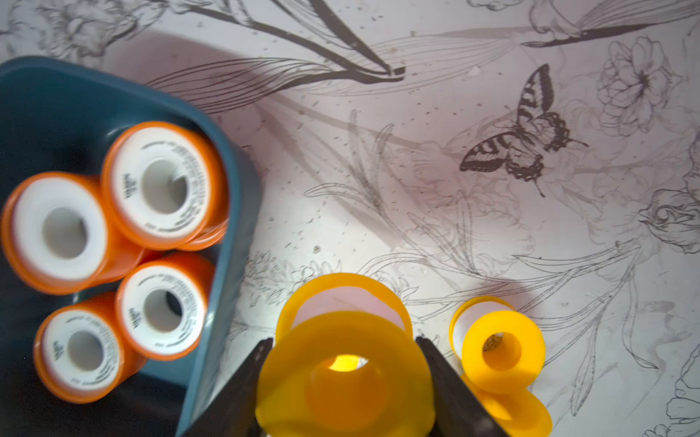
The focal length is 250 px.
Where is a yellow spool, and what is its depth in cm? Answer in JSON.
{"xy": [504, 367], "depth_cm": 17.7}
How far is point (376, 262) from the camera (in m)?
0.197
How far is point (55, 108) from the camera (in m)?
0.157
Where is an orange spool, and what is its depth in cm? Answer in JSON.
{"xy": [66, 251], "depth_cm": 15.8}
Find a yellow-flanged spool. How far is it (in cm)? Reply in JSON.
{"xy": [343, 319], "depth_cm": 7.0}
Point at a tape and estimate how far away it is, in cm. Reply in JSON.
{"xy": [164, 175], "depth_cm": 16.0}
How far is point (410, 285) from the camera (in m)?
0.197
